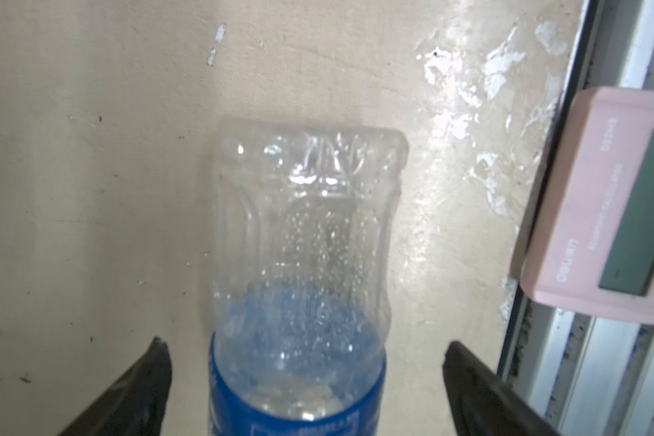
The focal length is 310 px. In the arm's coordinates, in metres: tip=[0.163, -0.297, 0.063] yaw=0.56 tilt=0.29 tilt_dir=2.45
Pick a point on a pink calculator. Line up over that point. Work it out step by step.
Pink calculator: pixel (646, 208)
Going straight down, the gripper lands at: (314, 273)
Gap right in the image: about 0.129 m
Gap up in the image: about 0.034 m
Image right, in the arm's axes = (cos(yaw), sin(yaw)) = (cos(0.56), sin(0.56)) = (0.847, 0.531)
Image up, in the arm's axes = (-sin(yaw), cos(yaw)) = (-0.531, 0.847)
Move = gap right * image right + gap up * image up = 0.129 * (0.847, 0.531) + 0.034 * (-0.531, 0.847) = (0.091, 0.097) m
Target = tip + move = (0.163, -0.297) + (0.091, 0.097) = (0.254, -0.200) m
Length of the move = sqrt(0.091^2 + 0.097^2) = 0.133 m
Lined up before moving (within 0.02 m)? 0.133 >= 0.02, so no
